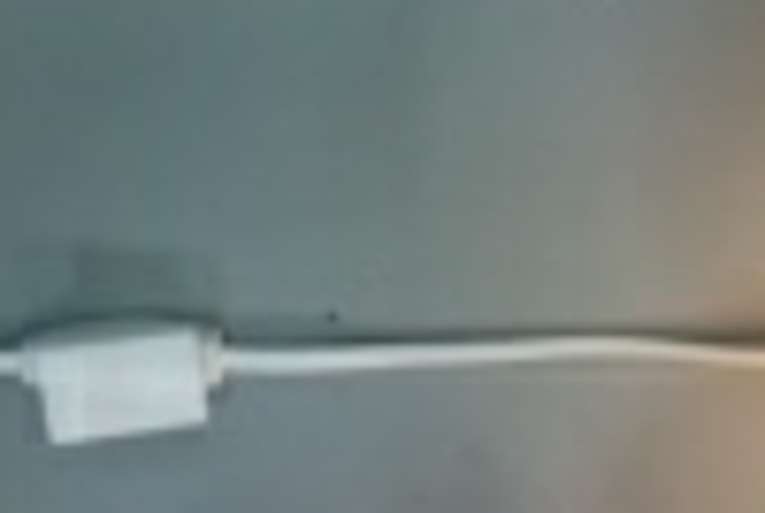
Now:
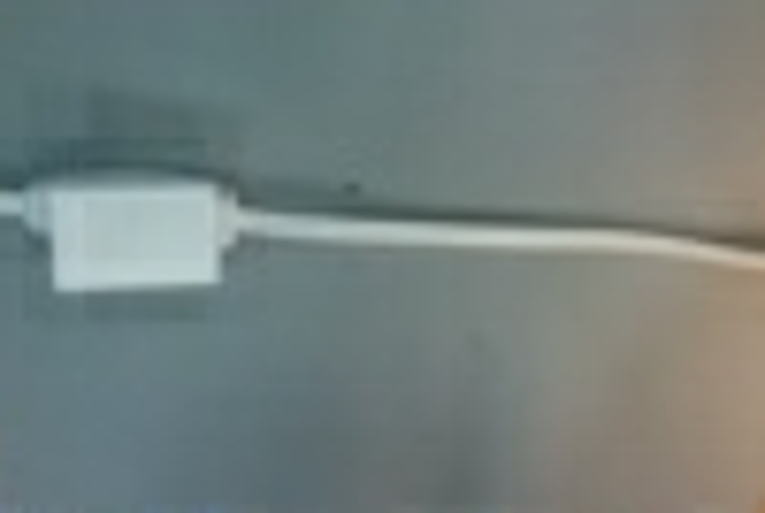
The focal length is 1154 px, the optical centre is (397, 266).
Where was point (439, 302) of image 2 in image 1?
[430, 419]
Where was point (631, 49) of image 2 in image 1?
[588, 164]
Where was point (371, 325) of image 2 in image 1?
[365, 446]
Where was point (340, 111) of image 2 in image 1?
[312, 246]
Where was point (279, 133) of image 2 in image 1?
[256, 272]
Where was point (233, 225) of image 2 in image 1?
[218, 365]
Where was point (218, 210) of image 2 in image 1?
[200, 354]
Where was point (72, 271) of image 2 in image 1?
[65, 426]
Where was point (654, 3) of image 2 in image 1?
[605, 119]
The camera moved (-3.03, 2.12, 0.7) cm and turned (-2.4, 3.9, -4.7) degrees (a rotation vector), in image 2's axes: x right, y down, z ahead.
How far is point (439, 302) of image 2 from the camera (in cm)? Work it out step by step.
In image 1: (430, 419)
Lens distortion: small
With the camera's turn undone = (430, 419) rotated by (2.4, -3.9, 4.7) degrees = (341, 369)
Disparity in x = 341 - 439 = -98 px
Pixels from centre = 341 - 397 = -56 px
Depth = (focal length · move right - pixels from centre · move ahead) / disparity = (1154 · (-3.03) - (-56) · 0.7) / (-98) = (-3496.62 - (-39.2)) / (-98) = -3457.42 / (-98) = 35.3 cm
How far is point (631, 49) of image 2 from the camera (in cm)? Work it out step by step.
In image 1: (588, 164)
Lens distortion: small
With the camera's turn undone = (588, 164) rotated by (2.4, -3.9, 4.7) degrees = (518, 129)
Disparity in x = 518 - 631 = -113 px
Pixels from centre = 518 - 397 = 121 px
Depth = (focal length · move right - pixels from centre · move ahead) / disparity = (1154 · (-3.03) - 121 · 0.7) / (-113) = (-3496.62 - 84.7) / (-113) = -3581.32 / (-113) = 31.7 cm
